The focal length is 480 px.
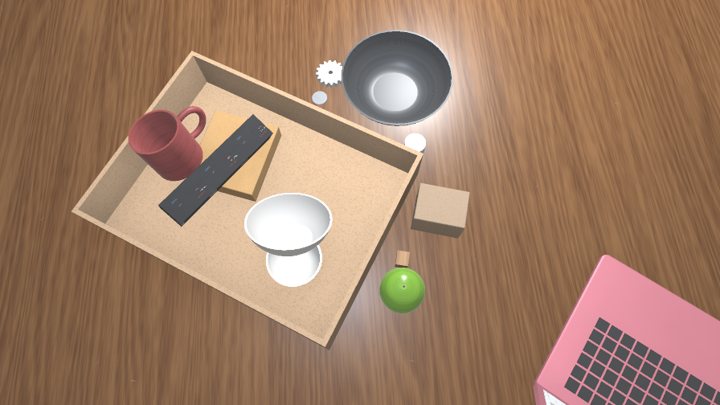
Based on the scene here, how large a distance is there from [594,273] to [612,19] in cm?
47.9

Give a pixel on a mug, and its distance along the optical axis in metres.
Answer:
[160, 134], 0.726 metres

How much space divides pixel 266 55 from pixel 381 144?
29.1cm

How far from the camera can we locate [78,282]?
70.6cm

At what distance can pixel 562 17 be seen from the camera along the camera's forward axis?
0.867 metres

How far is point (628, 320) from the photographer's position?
67.1cm

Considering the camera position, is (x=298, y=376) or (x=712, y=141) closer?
(x=298, y=376)

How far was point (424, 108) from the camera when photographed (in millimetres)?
789

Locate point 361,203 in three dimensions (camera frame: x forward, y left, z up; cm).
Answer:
(74.3, -0.2, -0.2)

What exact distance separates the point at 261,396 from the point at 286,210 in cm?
25.9

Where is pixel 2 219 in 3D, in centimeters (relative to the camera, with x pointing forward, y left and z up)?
(74.0, 55.3, -2.7)

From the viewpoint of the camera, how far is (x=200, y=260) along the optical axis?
71.3 centimetres

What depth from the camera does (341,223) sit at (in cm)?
73.2

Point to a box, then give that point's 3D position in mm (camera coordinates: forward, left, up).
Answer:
(215, 170), at (677, 204, 45)

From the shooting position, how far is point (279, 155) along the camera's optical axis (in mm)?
772

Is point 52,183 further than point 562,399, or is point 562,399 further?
point 52,183

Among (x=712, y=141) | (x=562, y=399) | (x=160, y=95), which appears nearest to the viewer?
(x=562, y=399)

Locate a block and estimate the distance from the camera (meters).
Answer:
(402, 259), 0.698 meters

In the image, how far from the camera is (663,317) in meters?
0.673

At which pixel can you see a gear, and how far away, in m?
(329, 74), 0.816 m

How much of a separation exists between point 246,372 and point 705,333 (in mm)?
638
